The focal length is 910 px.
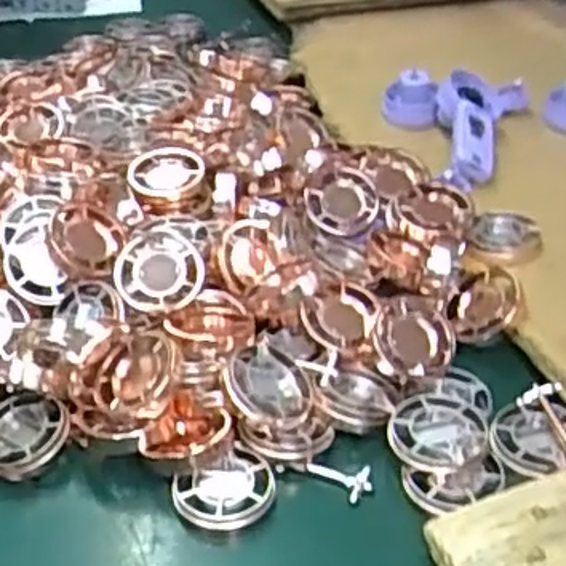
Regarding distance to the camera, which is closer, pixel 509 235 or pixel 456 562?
pixel 456 562

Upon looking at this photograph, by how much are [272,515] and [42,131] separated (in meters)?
0.294

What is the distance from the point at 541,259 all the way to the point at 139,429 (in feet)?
0.739

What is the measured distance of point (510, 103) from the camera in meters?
0.596

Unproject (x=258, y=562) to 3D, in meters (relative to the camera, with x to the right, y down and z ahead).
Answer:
(-0.009, 0.105, 0.334)

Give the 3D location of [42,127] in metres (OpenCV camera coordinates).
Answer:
(-0.142, -0.091, 0.538)

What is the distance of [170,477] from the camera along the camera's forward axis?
351 millimetres

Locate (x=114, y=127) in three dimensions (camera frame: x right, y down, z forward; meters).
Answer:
(-0.098, -0.090, 0.532)

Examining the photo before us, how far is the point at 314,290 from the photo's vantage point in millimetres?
410

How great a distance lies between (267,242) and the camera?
44.2 centimetres

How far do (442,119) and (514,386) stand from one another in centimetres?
23.5

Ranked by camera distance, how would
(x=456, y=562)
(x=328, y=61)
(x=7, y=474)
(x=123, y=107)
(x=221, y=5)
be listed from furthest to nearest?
(x=221, y=5), (x=328, y=61), (x=123, y=107), (x=7, y=474), (x=456, y=562)

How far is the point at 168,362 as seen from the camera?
365 mm

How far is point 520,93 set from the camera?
0.603 m

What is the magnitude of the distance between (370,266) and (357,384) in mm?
70

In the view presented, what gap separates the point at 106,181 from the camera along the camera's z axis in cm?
48.3

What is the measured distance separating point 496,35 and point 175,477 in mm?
505

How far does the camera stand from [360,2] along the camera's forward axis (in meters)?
0.749

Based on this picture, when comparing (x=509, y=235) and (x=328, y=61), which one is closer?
(x=509, y=235)

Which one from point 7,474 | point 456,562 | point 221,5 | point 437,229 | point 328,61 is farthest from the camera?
point 221,5

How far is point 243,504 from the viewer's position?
0.338m

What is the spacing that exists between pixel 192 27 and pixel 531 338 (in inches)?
17.50

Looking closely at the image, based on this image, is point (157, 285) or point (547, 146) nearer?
point (157, 285)
